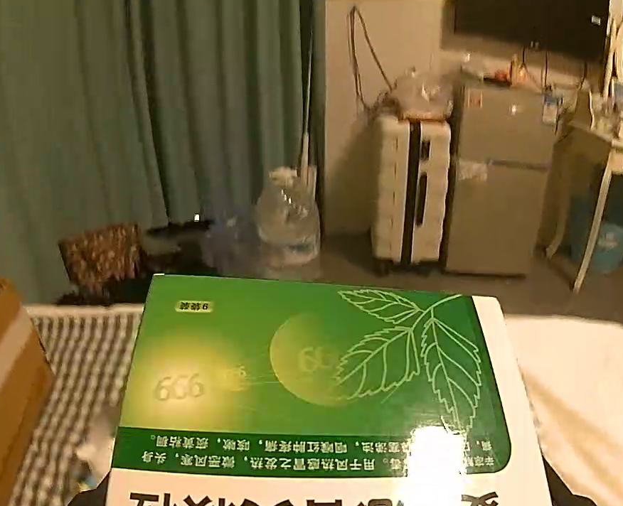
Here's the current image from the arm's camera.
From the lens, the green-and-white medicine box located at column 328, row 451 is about 8.4cm away.
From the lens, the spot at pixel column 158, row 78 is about 192.9cm away.
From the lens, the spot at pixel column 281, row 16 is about 179.5cm away.
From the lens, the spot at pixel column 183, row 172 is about 215.8cm away.
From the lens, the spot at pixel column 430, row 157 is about 156.0cm away.
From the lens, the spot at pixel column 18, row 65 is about 115.0cm away.
